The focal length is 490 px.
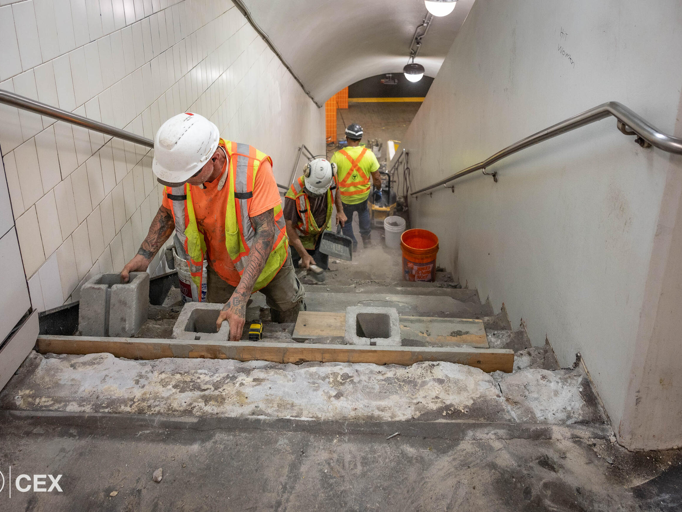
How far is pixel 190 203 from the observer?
9.09ft

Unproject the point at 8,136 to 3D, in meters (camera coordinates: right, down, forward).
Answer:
(-1.37, -0.49, 2.04)

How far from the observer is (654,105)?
1.67 m

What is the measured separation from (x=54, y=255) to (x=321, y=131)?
13216 millimetres

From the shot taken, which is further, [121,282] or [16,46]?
[121,282]

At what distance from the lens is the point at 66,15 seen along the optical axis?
235 cm

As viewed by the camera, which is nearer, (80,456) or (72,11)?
(80,456)

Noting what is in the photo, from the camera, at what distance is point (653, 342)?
175 cm

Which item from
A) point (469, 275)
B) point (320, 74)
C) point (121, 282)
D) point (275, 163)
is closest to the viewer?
point (121, 282)

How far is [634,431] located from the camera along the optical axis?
186cm

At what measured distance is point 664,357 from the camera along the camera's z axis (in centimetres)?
177

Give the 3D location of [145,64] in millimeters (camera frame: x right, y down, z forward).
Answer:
(-1259, -1229, 3163)

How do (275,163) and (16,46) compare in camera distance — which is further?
(275,163)

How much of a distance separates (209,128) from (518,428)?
201 centimetres

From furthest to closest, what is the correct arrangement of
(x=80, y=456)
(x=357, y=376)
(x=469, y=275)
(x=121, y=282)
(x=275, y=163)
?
(x=275, y=163)
(x=469, y=275)
(x=121, y=282)
(x=357, y=376)
(x=80, y=456)

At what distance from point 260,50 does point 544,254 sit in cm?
504

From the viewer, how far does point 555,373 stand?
2212mm

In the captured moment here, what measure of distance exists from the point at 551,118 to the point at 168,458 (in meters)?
2.46

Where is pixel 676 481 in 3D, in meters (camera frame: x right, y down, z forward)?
(1.22, 0.82, 1.79)

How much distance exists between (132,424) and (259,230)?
121 centimetres

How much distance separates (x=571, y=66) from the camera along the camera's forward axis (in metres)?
2.38

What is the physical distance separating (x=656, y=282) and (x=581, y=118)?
757mm

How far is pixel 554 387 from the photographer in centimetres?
213
